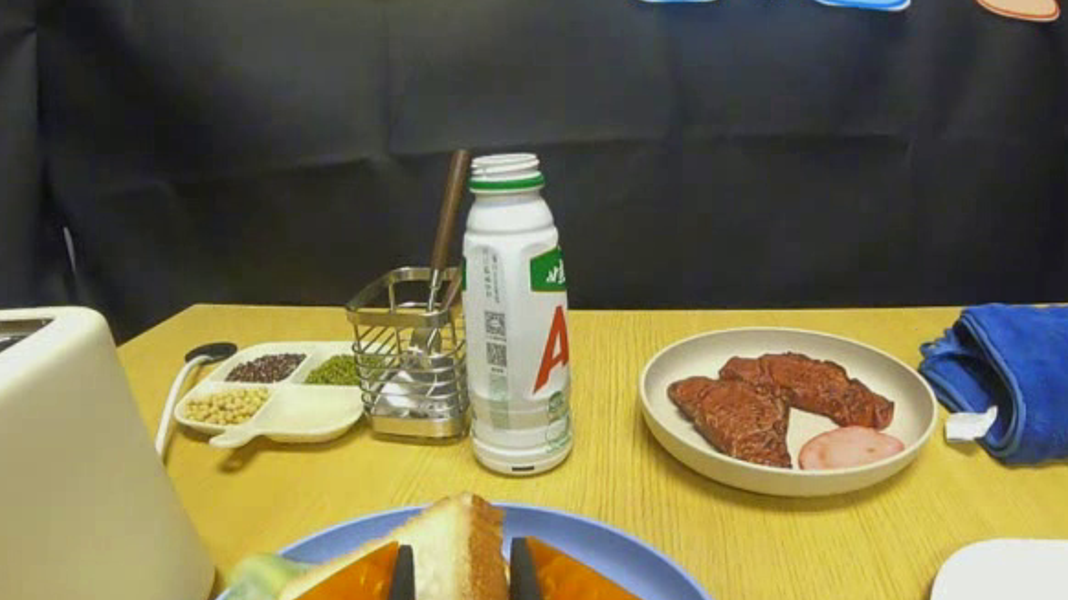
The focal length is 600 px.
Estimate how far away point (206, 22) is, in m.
0.63
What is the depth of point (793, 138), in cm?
56.5
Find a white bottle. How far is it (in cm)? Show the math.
Location: (516, 314)
Opposite edges: (465, 315), (566, 312)
Apparent size = √((566 - 465)² + (315 - 312)²) = 101 px
Actual size ≈ 5.4 cm
Distance from the camera = focal length × actual size / apparent size = 600 × 5.4 / 101 = 32.1 cm
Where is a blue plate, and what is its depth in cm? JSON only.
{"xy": [641, 571], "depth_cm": 21.8}
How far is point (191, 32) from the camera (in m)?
0.63
